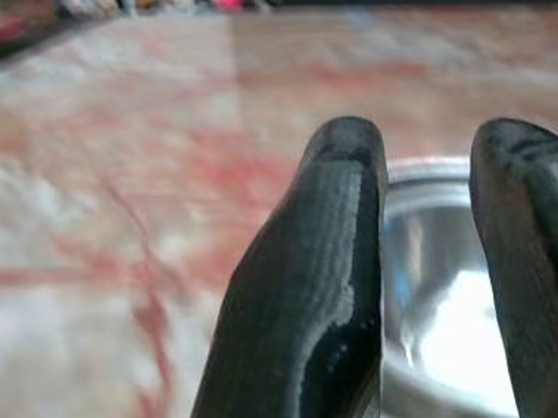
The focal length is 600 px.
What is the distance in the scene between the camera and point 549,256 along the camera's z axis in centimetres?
6.2

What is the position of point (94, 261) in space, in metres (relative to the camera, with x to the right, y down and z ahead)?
(-0.094, 0.026, 0.320)

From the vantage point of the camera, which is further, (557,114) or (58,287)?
(557,114)

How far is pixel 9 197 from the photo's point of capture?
1.281ft

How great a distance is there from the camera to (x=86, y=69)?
672mm

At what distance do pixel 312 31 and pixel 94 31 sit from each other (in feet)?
1.048

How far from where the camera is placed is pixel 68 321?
27.7 cm

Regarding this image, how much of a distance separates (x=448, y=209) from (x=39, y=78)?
0.534 metres

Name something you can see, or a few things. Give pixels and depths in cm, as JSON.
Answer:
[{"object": "bowl", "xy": [457, 334], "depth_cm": 21.8}]

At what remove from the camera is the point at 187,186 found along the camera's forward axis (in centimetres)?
39.1

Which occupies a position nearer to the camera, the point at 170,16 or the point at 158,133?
the point at 158,133

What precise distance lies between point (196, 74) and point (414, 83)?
22.9cm

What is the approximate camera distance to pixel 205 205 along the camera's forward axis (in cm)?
36.4

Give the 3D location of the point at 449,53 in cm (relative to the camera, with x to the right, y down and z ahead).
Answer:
(19.5, -17.8, 65.2)

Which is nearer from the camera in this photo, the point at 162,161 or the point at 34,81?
the point at 162,161

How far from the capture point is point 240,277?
0.224ft

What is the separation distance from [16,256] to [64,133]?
0.612ft

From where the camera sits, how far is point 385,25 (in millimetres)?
805
